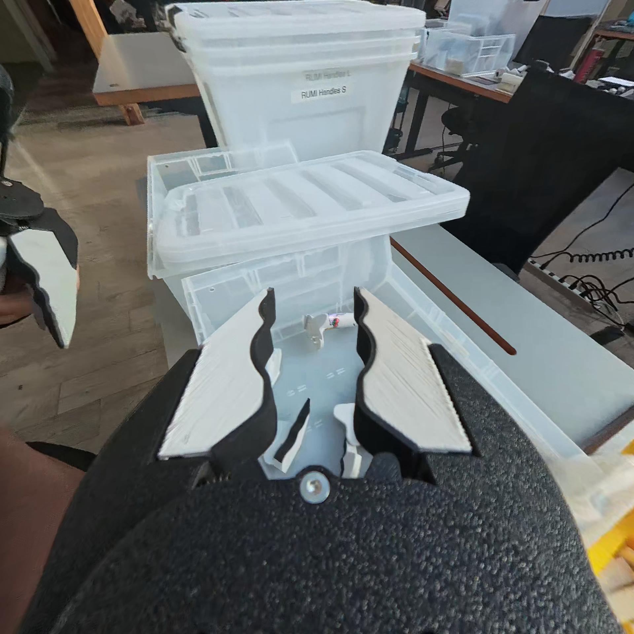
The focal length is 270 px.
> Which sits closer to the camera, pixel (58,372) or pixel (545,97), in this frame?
pixel (545,97)
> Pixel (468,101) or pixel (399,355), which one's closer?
pixel (399,355)
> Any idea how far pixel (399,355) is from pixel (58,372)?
67.6 in
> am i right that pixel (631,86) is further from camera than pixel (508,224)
yes
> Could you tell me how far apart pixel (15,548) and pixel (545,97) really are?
53.6 in
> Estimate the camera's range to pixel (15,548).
8.9 in
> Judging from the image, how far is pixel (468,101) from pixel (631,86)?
29.3 in
